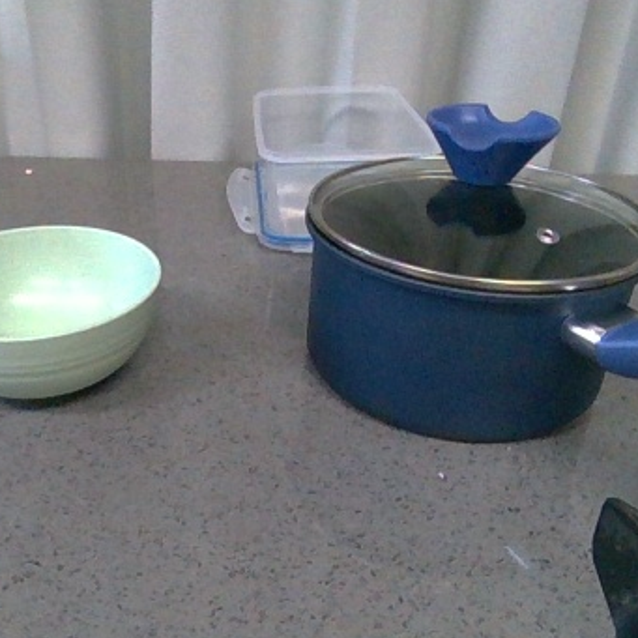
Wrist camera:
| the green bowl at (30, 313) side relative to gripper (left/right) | left |
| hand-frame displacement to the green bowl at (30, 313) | left 0.118 m / down 0.136 m / forward 0.322 m |
